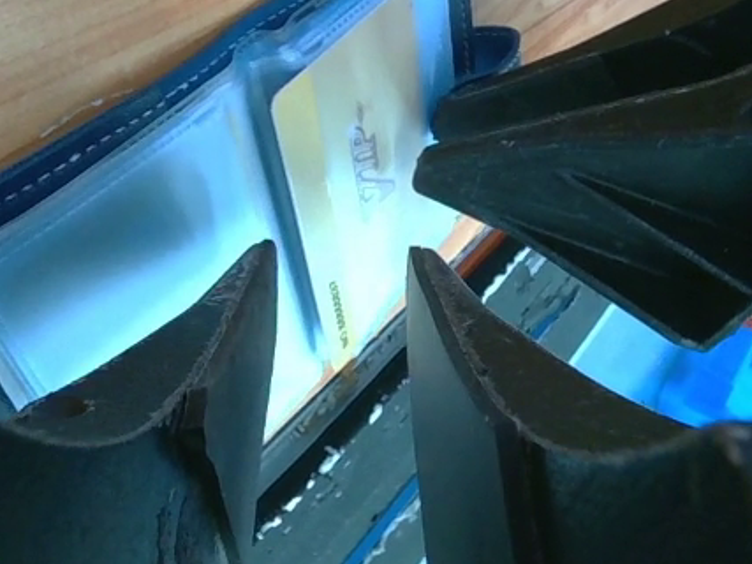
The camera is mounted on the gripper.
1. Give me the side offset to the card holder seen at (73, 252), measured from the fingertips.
About 4.6 centimeters left, I think.
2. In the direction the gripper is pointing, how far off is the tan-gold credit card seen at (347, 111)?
Approximately 3.8 centimeters.
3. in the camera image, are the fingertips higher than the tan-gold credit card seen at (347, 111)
No.
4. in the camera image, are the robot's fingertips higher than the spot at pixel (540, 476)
Yes.
